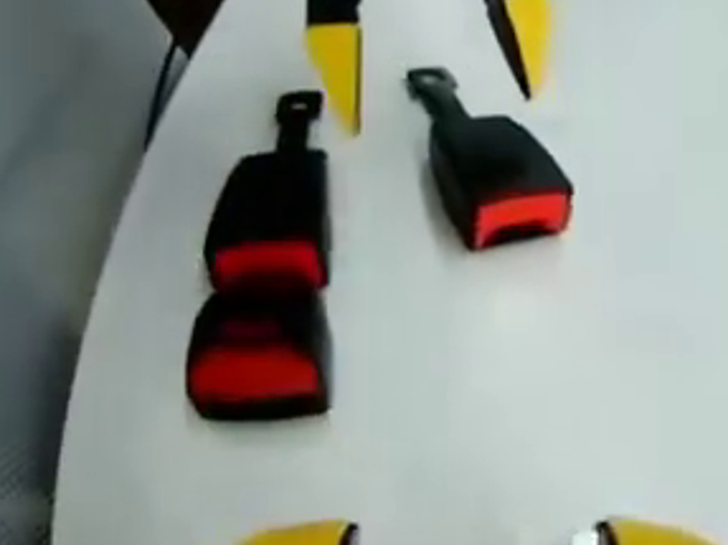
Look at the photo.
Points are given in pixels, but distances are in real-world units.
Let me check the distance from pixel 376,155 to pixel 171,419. 0.168 metres
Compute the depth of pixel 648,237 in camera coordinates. 0.234 metres
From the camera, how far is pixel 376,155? 0.282 metres
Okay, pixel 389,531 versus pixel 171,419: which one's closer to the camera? pixel 389,531
